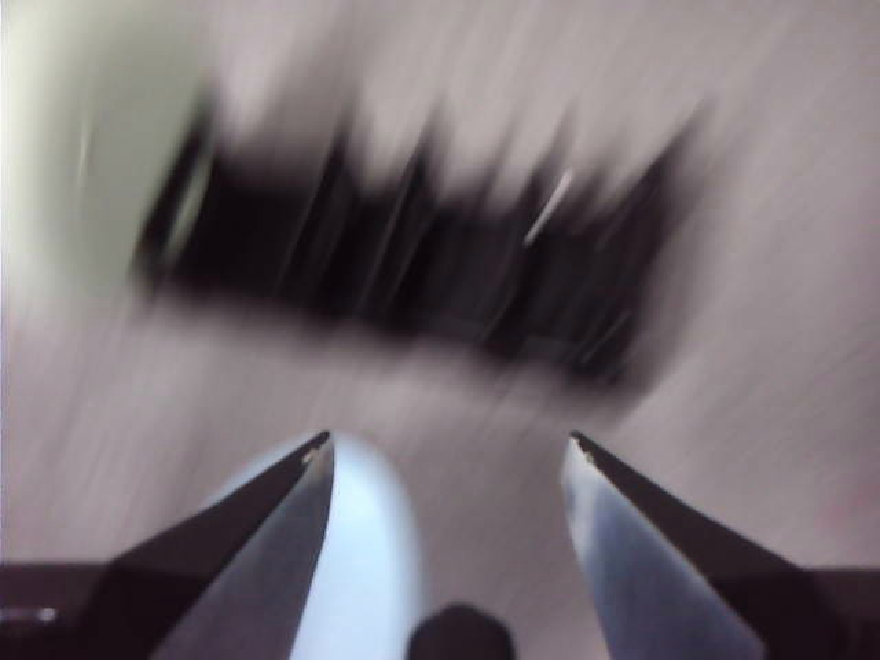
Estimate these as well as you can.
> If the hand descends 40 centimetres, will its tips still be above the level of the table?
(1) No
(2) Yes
1
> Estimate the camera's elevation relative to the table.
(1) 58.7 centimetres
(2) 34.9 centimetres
2
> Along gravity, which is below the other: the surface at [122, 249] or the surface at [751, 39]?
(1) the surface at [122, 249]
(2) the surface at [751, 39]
2
